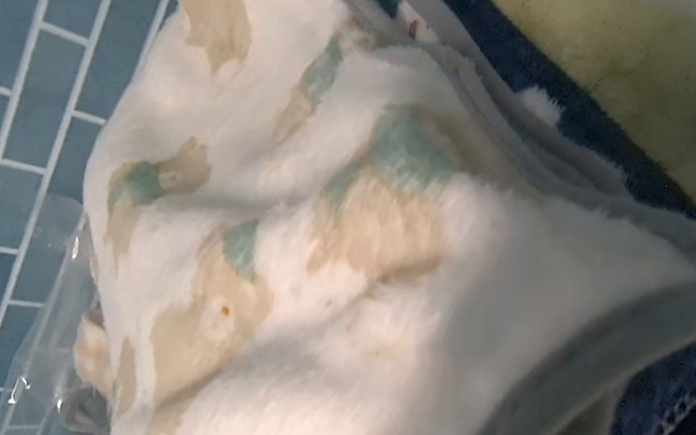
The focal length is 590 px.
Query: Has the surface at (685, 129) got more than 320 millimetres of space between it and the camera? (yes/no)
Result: No.
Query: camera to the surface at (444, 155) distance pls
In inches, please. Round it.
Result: 6 inches.
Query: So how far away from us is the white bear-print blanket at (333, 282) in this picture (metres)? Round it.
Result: 0.17 metres.
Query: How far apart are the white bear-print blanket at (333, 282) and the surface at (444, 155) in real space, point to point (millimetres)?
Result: 48 millimetres.
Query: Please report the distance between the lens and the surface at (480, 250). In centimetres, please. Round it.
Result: 13 centimetres.
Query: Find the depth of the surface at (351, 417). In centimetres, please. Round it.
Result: 14 centimetres.
